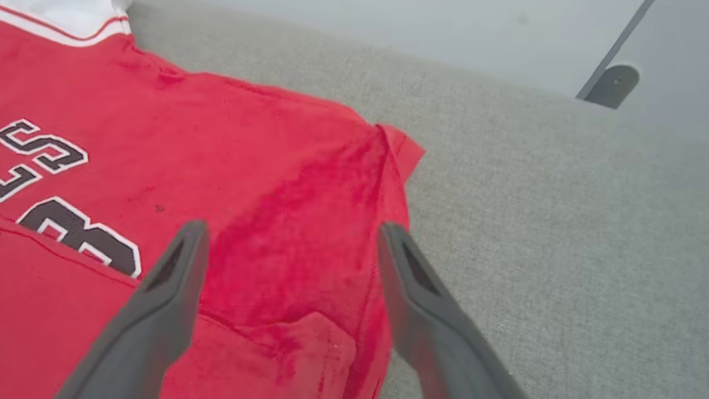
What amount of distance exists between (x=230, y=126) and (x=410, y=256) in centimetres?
20.6

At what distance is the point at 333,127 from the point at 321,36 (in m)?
0.167

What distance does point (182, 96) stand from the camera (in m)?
0.285

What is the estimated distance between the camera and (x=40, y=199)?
22.9cm

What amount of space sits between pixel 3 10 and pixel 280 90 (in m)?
0.235

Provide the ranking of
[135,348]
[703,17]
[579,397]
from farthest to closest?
[703,17]
[579,397]
[135,348]

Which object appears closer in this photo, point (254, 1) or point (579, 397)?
point (579, 397)

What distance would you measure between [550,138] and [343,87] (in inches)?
6.15

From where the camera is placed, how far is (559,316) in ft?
0.817

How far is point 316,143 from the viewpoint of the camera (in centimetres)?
25.1

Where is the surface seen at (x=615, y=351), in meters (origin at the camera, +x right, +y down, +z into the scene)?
(0.135, 0.080, 0.245)

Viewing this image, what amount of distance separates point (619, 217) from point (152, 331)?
305mm

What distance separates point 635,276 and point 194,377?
0.831ft

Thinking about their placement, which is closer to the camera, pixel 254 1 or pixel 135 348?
pixel 135 348

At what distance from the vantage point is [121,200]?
0.776 ft

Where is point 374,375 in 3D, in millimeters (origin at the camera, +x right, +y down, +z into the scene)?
(9, 81, 202)

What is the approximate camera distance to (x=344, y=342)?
20.0 centimetres

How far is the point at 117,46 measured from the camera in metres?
0.297

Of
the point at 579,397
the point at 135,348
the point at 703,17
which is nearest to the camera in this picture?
the point at 135,348

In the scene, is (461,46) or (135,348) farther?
(461,46)

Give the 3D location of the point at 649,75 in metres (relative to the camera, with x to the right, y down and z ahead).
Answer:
(0.378, -0.161, 0.604)

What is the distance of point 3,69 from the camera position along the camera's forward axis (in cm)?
27.7

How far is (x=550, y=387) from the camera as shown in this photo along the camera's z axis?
22.7cm
